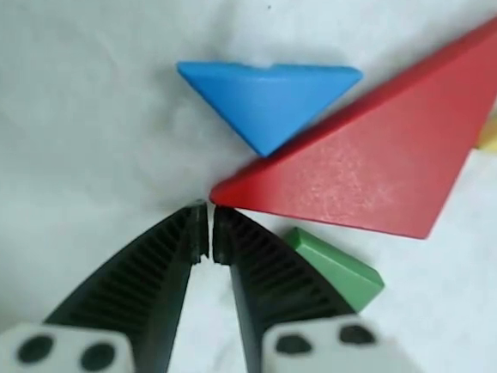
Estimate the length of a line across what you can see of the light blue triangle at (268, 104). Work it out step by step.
Actual size ≈ 2.4 cm
Endpoints: (267, 155), (270, 66)
Apparent size = sqrt((270 - 267)^2 + (155 - 66)^2) = 89 px
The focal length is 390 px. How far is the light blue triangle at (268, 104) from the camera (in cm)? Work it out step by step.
Distance = focal length * actual size / apparent size = 390 * 2.4 / 89 = 10.5 cm
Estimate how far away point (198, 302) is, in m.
0.139
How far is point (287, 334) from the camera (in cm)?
7.4
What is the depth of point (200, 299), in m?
0.138
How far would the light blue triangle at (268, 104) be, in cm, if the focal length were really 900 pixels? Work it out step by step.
Distance = focal length * actual size / apparent size = 900 * 2.4 / 89 = 24.3 cm
